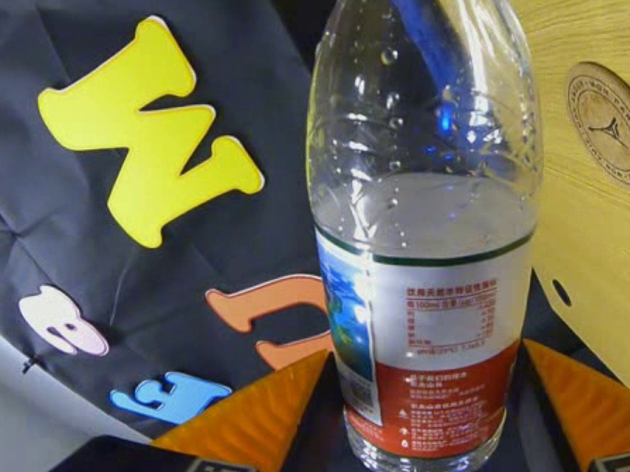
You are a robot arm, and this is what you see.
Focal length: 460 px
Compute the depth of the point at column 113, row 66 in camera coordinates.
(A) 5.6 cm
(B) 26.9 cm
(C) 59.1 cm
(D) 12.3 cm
C
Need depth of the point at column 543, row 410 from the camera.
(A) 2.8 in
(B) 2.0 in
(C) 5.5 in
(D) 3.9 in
D
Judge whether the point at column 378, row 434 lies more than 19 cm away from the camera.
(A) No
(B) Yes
A
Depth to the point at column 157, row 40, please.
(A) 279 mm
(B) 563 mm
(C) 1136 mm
B
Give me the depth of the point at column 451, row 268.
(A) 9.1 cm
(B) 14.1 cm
A
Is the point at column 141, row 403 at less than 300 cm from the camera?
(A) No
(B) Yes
B
